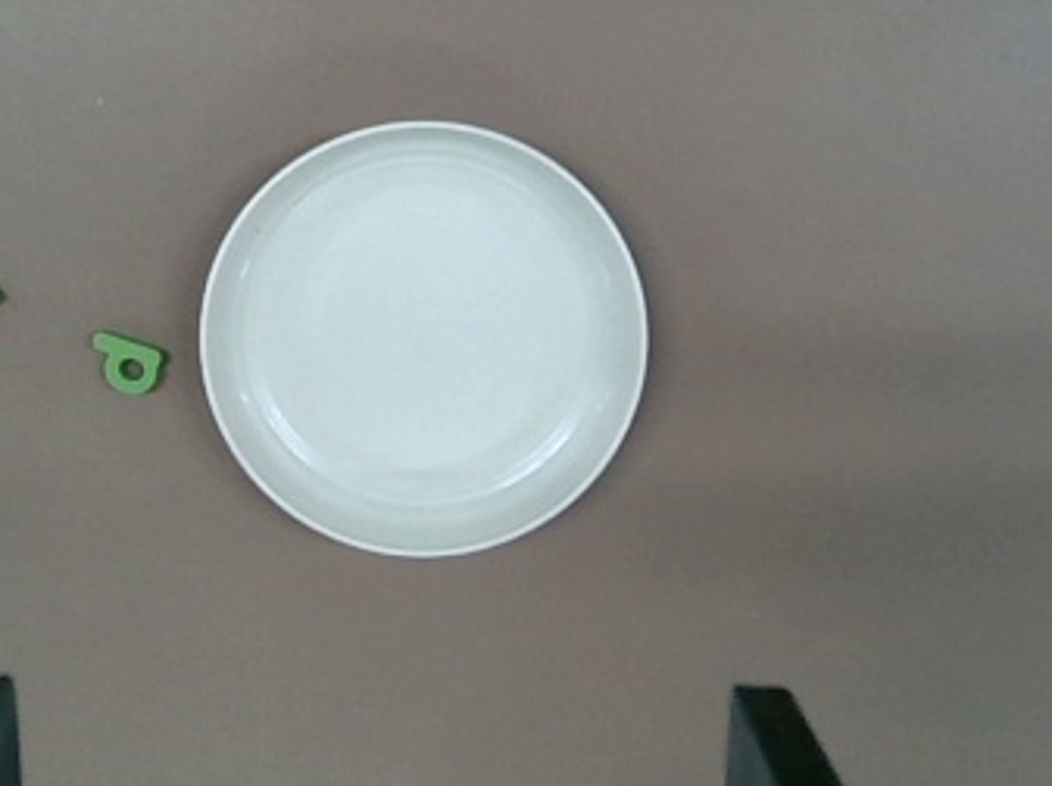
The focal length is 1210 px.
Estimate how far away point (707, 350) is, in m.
0.564
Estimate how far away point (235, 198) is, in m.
0.551
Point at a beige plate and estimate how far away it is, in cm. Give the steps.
Location: (422, 341)
Endpoints: (198, 339), (647, 339)
Apparent size = 647 − 198 = 449 px
Real size ≈ 20.2 cm
Depth = focal length × real size ÷ apparent size = 1210 × 20.2 ÷ 449 = 54.4 cm
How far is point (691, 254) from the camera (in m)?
0.557
